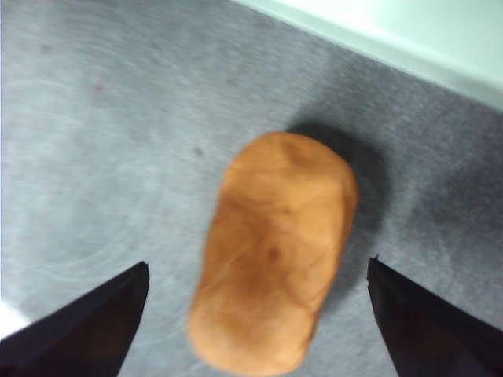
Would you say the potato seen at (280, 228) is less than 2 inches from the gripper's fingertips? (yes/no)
Yes.
